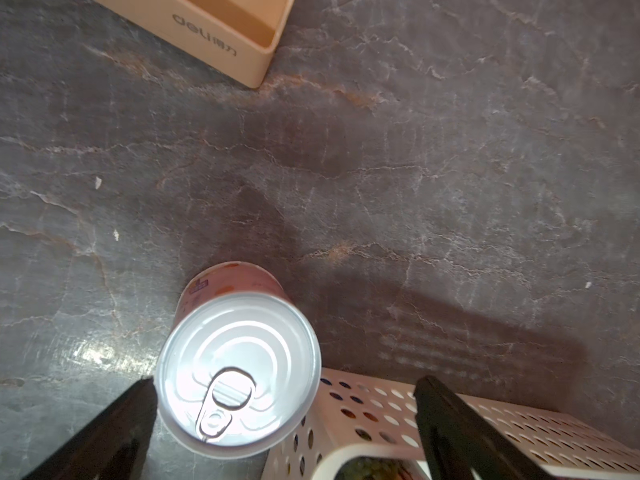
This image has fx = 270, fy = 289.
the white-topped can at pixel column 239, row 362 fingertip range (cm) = 3.6
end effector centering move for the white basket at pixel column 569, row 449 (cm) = 20.1 right, then 12.2 down
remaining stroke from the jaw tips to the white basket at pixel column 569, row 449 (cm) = 4.4
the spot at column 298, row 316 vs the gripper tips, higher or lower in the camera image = higher
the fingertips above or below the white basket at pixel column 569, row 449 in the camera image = above
